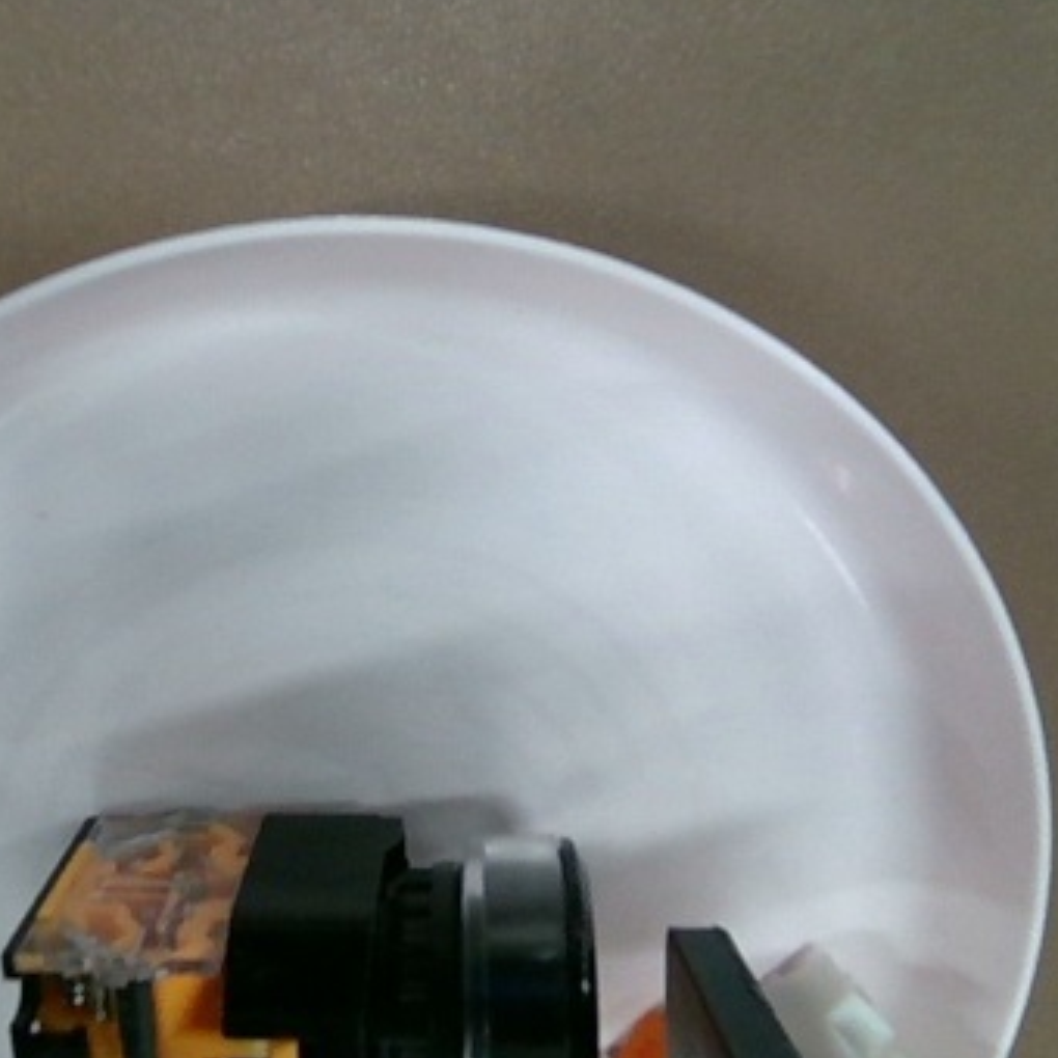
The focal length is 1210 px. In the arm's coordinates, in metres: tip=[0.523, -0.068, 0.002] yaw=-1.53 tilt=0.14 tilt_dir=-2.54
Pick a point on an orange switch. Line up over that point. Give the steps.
Orange switch: pixel (300, 984)
Going straight down, the gripper lands at: (310, 953)
Gap right in the image ≈ -0.002 m
Gap up in the image ≈ 0.011 m (measured in the arm's xy plane; from this camera angle, the point appears below the landing spot)
Image right, in the arm's axes = (cos(yaw), sin(yaw)) = (cos(-1.53), sin(-1.53)) = (0.041, -0.999)
Image up, in the arm's axes = (-sin(yaw), cos(yaw)) = (0.999, 0.041)
Move = gap right × image right + gap up × image up = -0.002 × (0.041, -0.999) + 0.011 × (0.999, 0.041) = (0.011, 0.002) m
Target = tip + move = (0.523, -0.068) + (0.011, 0.002) = (0.534, -0.066) m
Length of the move = √(0.011² + 0.002²) = 0.011 m
Lined up before moving (within 0.02 m)? 0.011 < 0.02, so yes
